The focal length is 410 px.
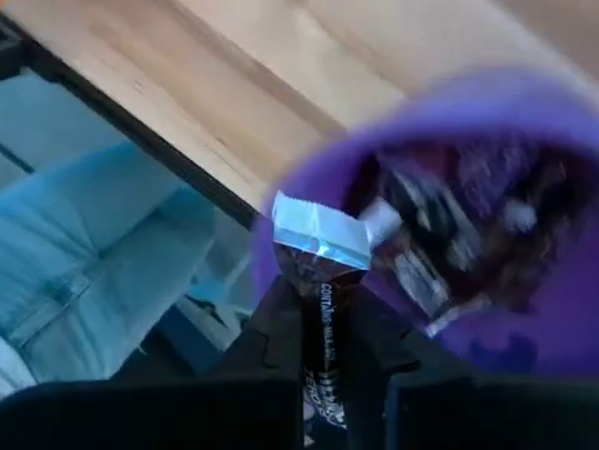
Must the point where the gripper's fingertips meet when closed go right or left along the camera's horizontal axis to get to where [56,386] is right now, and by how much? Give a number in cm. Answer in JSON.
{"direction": "left", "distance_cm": 2.8}

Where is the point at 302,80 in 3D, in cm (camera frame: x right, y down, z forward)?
(0.2, -8.1, 22.8)

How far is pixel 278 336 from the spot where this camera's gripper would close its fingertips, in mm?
40

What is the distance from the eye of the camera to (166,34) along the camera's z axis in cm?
24.6

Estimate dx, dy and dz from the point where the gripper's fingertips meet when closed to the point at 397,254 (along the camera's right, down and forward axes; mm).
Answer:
(40, -4, 88)

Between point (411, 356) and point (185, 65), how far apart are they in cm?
24.2

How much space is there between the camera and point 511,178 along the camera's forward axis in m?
0.170

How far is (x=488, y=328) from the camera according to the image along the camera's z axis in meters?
0.203

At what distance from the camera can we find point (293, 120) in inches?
9.62

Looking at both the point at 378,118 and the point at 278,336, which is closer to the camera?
the point at 278,336

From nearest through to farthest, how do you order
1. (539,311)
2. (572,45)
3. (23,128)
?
(572,45)
(539,311)
(23,128)

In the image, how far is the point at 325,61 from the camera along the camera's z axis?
21.7cm

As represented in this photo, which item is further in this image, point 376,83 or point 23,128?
point 23,128

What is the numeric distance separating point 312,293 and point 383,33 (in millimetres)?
158

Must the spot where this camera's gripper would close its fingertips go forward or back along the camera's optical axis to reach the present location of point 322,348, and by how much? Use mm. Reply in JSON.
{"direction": "back", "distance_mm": 25}

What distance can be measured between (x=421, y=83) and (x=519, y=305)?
0.119 meters

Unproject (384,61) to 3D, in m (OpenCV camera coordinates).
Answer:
(0.043, -0.082, 0.205)

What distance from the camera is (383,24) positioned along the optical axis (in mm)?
196

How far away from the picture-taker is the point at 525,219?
0.175 meters

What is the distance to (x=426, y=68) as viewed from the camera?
0.653 ft

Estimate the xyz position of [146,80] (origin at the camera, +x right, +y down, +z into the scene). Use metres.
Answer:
(-0.105, -0.099, 0.273)

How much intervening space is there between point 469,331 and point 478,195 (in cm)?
7.3

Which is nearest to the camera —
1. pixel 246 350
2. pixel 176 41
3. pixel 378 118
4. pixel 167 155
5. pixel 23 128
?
pixel 246 350

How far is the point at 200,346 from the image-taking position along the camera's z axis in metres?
1.247

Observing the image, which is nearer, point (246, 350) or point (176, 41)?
point (246, 350)

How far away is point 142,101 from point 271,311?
0.252 metres
